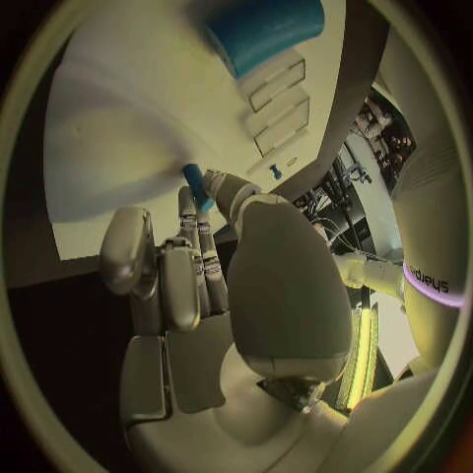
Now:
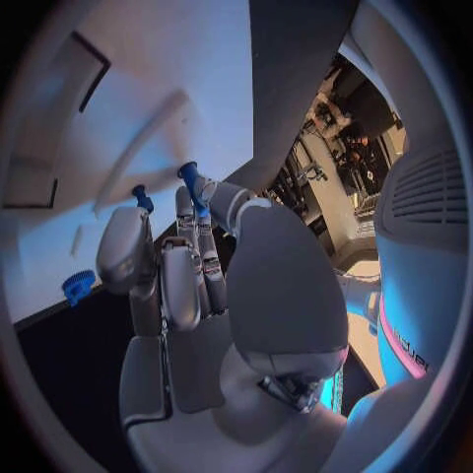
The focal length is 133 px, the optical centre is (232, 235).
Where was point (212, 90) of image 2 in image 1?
[312, 127]
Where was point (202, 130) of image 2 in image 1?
[303, 143]
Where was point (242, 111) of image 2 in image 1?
[319, 135]
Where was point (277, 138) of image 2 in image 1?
[331, 146]
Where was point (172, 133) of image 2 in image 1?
[295, 143]
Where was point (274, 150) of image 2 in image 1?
[328, 154]
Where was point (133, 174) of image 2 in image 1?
[276, 158]
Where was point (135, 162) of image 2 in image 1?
[280, 153]
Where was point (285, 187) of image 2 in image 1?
[333, 185]
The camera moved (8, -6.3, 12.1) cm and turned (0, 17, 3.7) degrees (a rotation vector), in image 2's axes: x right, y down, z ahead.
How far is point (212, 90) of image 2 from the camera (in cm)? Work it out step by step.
Same point in image 1: (312, 127)
Lens distortion: too large to triangulate
Depth ≈ 7.1 cm
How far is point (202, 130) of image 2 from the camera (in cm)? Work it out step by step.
Same point in image 1: (303, 143)
Lens distortion: too large to triangulate
Depth ≈ 10.0 cm
